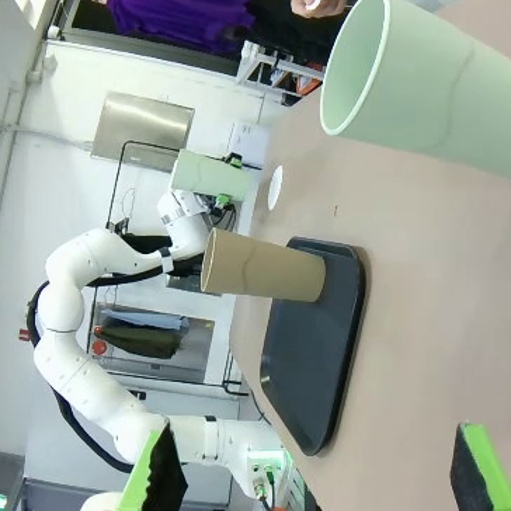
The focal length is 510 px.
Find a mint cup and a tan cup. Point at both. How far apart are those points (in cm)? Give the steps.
Mint cup: at (413, 86), depth ≈ 22.9 cm
Tan cup: at (242, 266), depth ≈ 64.1 cm
Difference in the image plane ≈ 15.0 cm
Depth difference = 64.1 − 22.9 = 41.2 cm
Total distance = √(difference in the image plane² + depth difference²) = √(15.0² + 41.2²) = 43.8 cm
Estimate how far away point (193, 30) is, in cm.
226.2
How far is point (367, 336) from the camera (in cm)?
54.7
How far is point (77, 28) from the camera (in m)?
3.955
